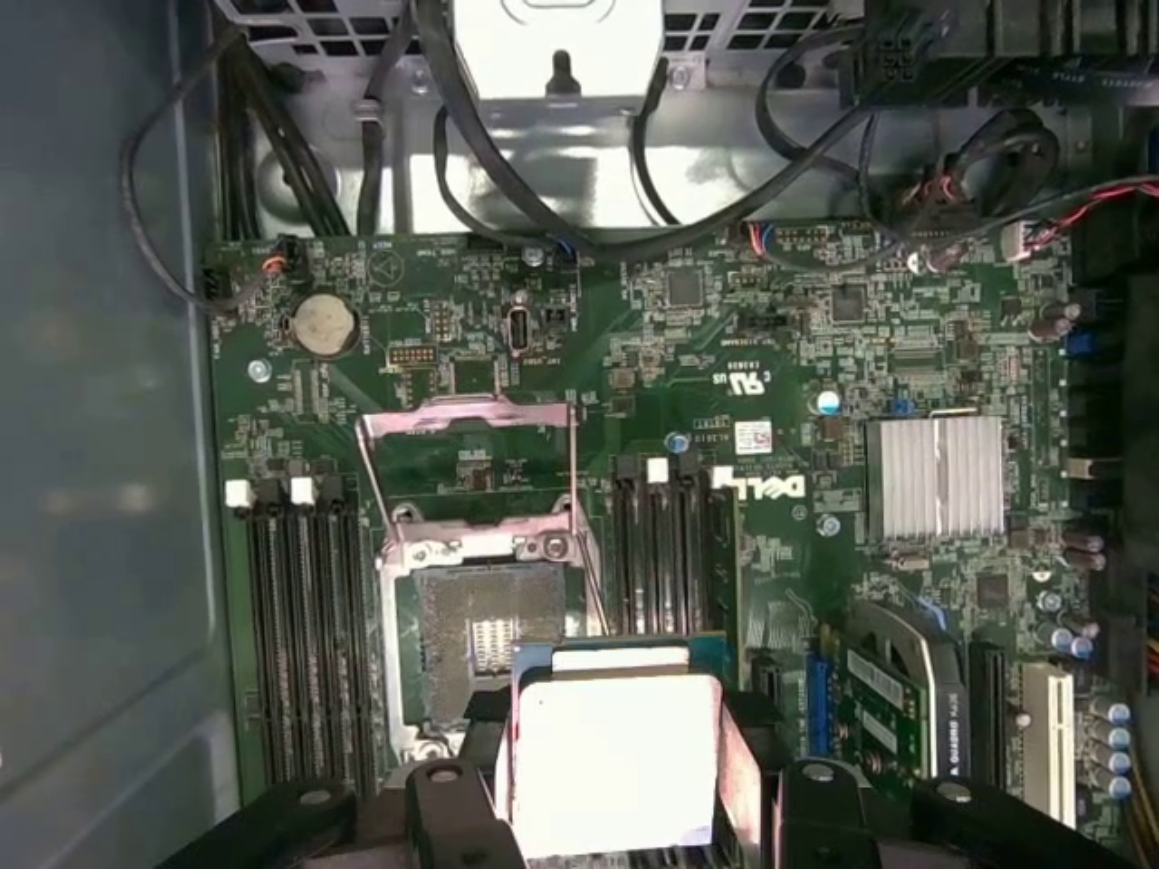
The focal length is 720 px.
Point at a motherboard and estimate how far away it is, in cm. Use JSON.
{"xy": [806, 469], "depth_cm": 25.7}
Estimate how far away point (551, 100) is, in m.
0.167
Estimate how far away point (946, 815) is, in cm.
9.7
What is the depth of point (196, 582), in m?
0.232
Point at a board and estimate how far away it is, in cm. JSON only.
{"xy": [714, 352], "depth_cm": 25.3}
